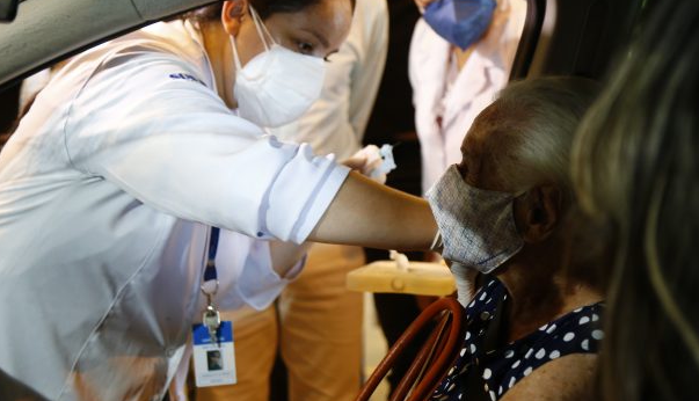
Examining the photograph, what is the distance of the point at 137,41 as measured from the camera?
1.67 meters

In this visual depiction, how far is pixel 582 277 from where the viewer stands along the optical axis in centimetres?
147

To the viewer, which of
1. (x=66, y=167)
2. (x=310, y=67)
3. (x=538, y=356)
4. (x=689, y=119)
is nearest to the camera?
(x=689, y=119)

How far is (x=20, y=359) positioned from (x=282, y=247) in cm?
60

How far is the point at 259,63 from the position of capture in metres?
1.92

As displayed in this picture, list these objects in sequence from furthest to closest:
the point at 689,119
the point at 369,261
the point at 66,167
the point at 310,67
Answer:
the point at 369,261 > the point at 310,67 > the point at 66,167 > the point at 689,119

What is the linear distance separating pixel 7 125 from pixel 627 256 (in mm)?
1596

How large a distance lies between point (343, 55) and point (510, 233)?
189cm

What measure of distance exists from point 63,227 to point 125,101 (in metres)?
0.27

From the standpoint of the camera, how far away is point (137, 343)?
1.85 meters

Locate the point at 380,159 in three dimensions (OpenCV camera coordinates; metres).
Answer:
(0.06, -0.08, 2.02)

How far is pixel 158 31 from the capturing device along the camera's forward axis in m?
1.77

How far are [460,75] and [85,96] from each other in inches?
68.8

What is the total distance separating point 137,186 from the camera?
1549mm

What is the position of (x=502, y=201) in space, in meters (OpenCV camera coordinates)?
(0.23, 0.00, 1.50)

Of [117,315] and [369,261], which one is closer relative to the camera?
[117,315]

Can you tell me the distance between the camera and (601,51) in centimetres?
171

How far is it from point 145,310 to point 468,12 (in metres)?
1.58

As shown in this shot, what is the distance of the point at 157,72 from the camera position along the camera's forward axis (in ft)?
5.18

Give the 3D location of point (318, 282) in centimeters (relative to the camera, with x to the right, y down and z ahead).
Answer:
(-11, 28, 335)

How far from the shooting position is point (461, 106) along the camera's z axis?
10.2 feet

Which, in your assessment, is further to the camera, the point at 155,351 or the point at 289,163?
the point at 155,351

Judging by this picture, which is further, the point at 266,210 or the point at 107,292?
the point at 107,292
